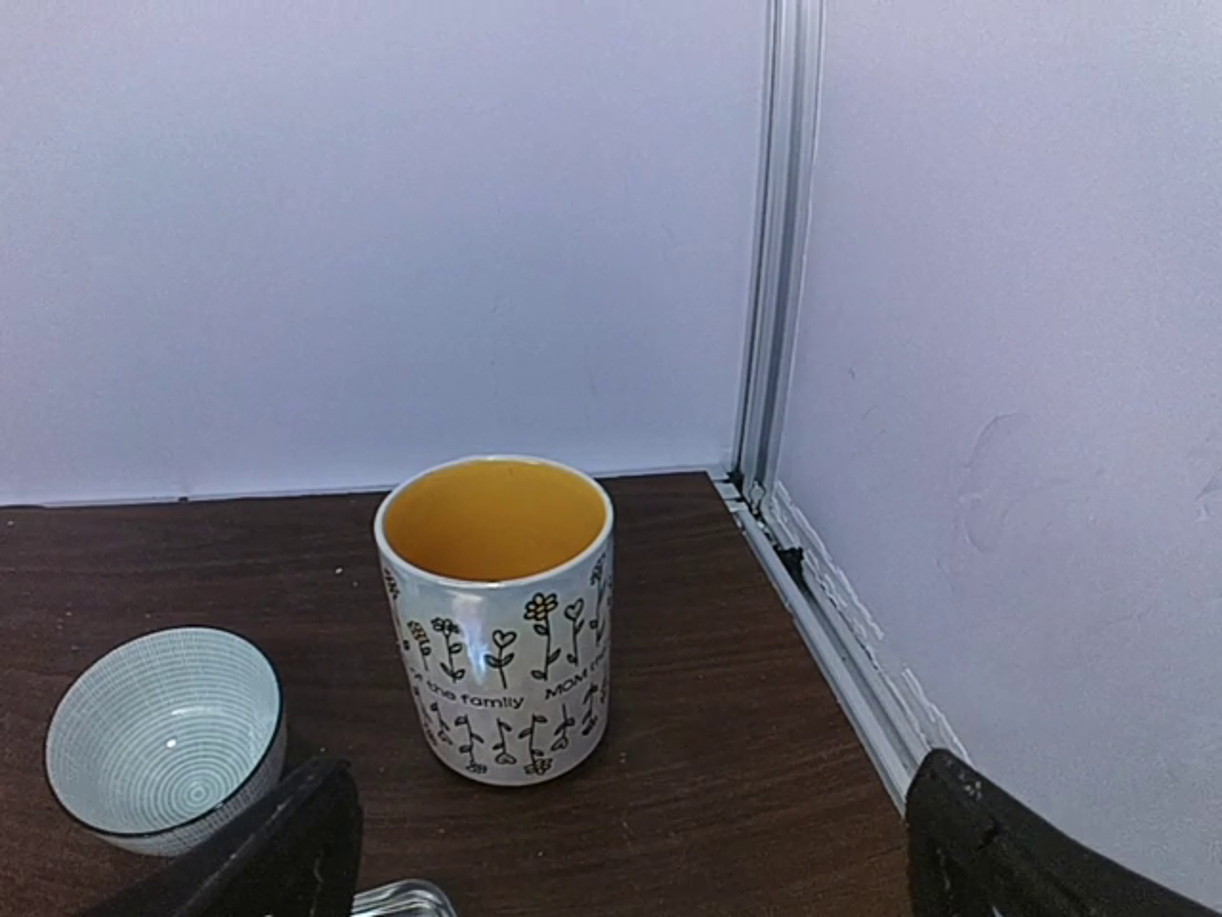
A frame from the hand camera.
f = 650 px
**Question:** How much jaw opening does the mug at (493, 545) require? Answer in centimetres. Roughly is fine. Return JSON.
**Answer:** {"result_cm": 8}

